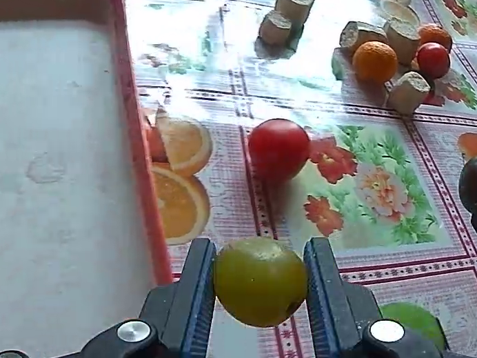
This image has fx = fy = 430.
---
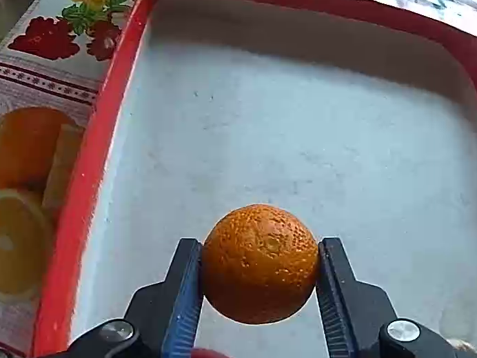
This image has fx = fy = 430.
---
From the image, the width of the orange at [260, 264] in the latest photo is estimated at 31 millimeters.
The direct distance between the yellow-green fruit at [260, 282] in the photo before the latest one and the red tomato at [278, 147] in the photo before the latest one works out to 110 millimeters.
